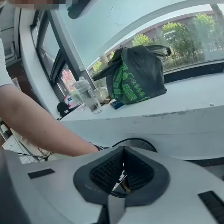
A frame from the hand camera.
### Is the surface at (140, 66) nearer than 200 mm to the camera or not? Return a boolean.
False

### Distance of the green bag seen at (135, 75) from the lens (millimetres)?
306 mm.

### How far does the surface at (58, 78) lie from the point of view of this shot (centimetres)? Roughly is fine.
118 cm.

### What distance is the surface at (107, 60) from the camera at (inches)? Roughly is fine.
23 in.

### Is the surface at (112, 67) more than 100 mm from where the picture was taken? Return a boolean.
True

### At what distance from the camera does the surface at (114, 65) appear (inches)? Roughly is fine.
13 in.

